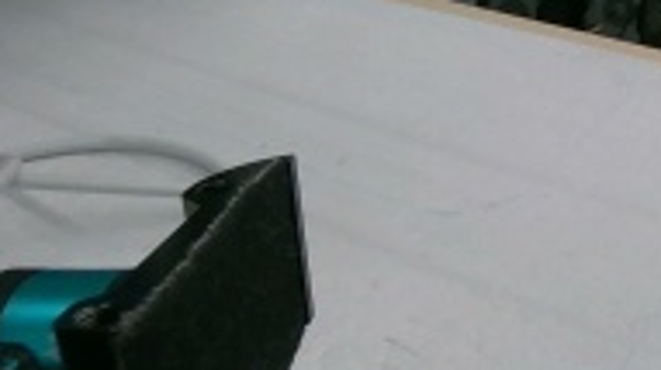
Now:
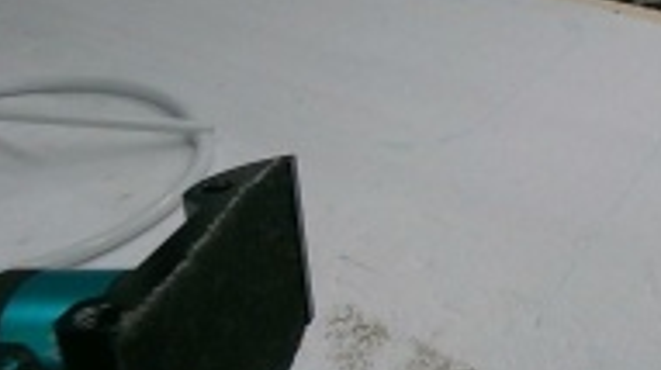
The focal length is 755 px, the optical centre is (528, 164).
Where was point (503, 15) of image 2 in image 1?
[548, 68]
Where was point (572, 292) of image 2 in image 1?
out of view
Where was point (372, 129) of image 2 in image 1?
[416, 194]
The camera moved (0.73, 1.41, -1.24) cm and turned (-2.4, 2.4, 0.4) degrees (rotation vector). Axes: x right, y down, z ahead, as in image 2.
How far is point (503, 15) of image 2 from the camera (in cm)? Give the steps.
Same point in image 1: (548, 68)
Lens distortion: small
Without the rotation = (548, 68) rotated by (2.4, -2.4, -0.4) degrees = (516, 36)
Parallax in y = 36 - 15 = 21 px
Pixels from centre = 36 - 164 = -128 px
Depth = (focal length * move down - pixels from centre * move ahead) / parallax = (755 * 1.41 - (-128) * (-1.24)) / 21 = (1064.55 - 158.72) / 21 = 905.83 / 21 = 43.1 cm
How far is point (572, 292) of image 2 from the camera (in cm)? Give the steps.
Same point in image 1: out of view, so can't triangulate
Depth by eye: about 23.3 cm
